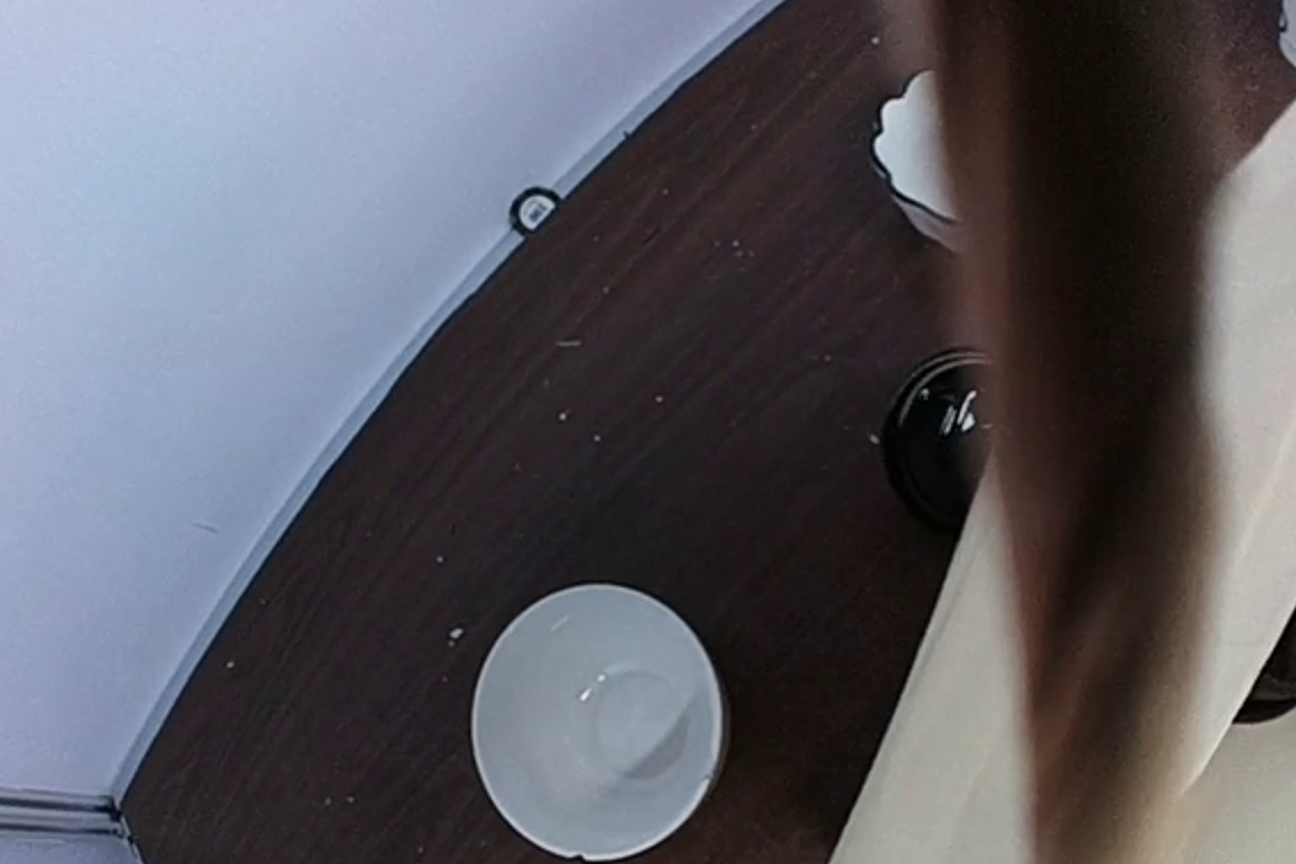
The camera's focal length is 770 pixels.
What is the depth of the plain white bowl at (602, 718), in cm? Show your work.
Actual size ≈ 11.7 cm
Opposite edges: (598, 584), (598, 860)
Size in the image = 860 - 584 = 276 px
Distance from the camera = focal length · actual size / size in the image = 770 · 11.7 / 276 = 32.6 cm
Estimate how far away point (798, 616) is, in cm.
36.2
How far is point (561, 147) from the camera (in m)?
0.50
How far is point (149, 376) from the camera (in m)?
0.37
